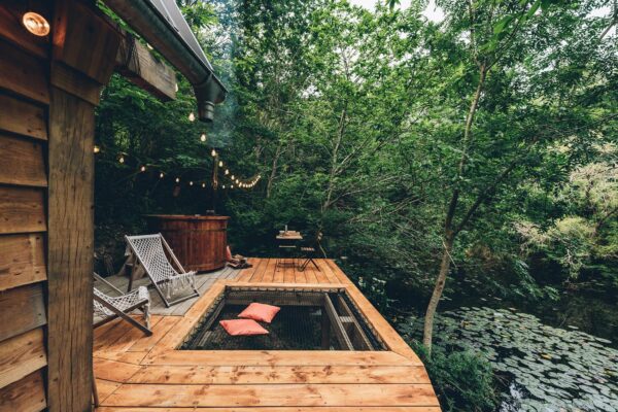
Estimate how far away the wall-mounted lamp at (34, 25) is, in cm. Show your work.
Edge pixels: (22, 15), (49, 33)
Actual span ≈ 15.6 cm
Span in the image = √((49 - 22)² + (33 - 15)²) = 32 px
Focal length ≈ 250 px
Distance from the camera = focal length × actual span / span in the image = 250 × 15.6 / 32 = 121.9 cm
